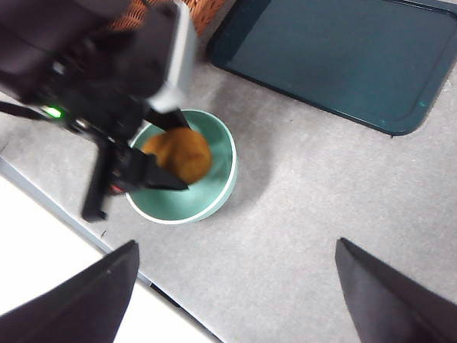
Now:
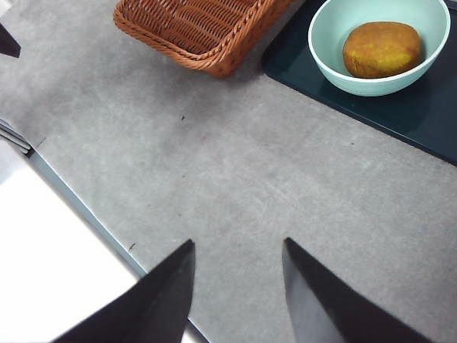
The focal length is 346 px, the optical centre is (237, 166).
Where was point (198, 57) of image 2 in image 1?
hidden
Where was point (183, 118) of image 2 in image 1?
hidden
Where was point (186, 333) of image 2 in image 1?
[160, 302]
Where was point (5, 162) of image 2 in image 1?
out of view
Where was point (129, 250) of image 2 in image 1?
[101, 237]
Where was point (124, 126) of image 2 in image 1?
hidden
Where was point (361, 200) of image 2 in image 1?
[301, 167]
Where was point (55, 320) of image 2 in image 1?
hidden
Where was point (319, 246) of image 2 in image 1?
[269, 211]
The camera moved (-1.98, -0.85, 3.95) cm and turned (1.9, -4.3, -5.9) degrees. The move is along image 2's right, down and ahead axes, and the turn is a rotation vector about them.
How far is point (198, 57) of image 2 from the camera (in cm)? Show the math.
Same point in image 1: hidden, so can't triangulate
Estimated depth ≈ 36.0 cm
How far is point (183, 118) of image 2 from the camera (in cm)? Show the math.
Same point in image 1: hidden, so can't triangulate
Estimated depth ≈ 41.6 cm
